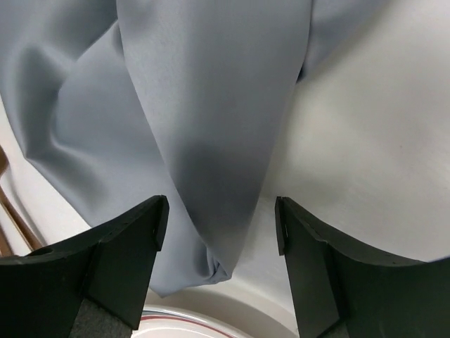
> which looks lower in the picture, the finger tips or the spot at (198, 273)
The spot at (198, 273).
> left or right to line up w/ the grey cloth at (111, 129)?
Left.
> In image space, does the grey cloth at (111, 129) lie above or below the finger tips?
Above.
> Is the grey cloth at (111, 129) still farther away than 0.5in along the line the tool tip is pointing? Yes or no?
Yes.
